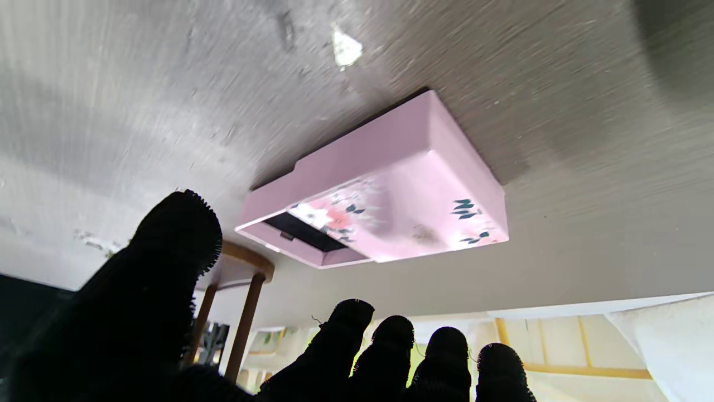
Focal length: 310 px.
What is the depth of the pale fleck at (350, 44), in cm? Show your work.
Physical span ≈ 1.2 cm
Endpoints: (332, 47), (361, 43)
Span in pixels = √((361 - 332)² + (47 - 43)²) = 29 px
Depth = focal length · physical span / span in pixels = 310 · 1.2 / 29 = 12.8 cm
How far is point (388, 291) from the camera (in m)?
0.443
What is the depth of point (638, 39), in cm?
10.1
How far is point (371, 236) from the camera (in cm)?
17.9
